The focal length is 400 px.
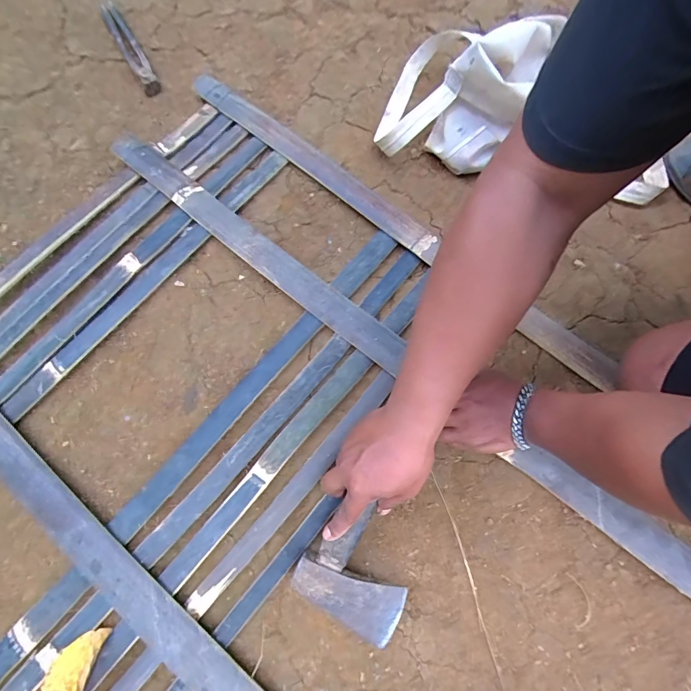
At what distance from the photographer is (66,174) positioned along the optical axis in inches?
24.93

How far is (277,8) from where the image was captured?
75.2 centimetres

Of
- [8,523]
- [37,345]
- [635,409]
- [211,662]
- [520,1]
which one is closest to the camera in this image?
[635,409]

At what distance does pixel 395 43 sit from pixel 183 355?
0.63 m

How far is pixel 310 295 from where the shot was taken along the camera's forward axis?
1.772 feet

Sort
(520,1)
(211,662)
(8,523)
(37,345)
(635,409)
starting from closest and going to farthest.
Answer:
(635,409)
(211,662)
(8,523)
(37,345)
(520,1)

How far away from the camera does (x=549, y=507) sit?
0.47 metres

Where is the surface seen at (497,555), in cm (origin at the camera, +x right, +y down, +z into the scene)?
(18.2, 25.3, 46.3)

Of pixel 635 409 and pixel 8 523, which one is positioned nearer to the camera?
pixel 635 409

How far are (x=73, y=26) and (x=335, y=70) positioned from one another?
47.4cm

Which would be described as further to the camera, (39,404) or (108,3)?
(108,3)

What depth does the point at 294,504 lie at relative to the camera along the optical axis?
0.46 meters

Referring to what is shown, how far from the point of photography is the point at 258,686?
391 mm

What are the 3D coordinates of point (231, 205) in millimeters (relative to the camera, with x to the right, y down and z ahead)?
(-170, -204, 602)

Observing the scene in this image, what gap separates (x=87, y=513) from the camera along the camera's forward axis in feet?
1.46

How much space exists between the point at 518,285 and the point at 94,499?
530mm

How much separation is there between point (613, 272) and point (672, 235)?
0.11m

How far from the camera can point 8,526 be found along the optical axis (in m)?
0.47

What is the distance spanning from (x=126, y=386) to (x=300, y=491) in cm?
27.6

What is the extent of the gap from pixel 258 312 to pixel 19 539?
406 mm

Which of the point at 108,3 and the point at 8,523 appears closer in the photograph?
the point at 8,523

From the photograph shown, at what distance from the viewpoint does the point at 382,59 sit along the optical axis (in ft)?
2.31

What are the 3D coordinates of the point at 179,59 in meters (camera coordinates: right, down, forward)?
(-0.290, -0.492, 0.721)
